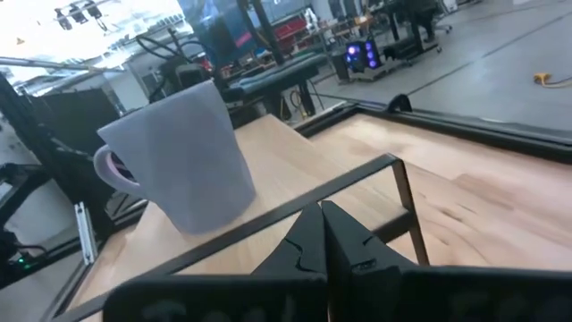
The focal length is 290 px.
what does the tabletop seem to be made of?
wood
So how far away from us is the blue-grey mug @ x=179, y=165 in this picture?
Close to 19 centimetres.
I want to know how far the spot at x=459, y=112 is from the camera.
Roughly 253 centimetres from the viewpoint.
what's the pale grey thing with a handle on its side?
a mug
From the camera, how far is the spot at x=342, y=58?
About 487 centimetres.
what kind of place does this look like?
a workshop or robotics lab
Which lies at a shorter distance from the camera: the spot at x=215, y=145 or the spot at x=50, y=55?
The spot at x=215, y=145 is closest.
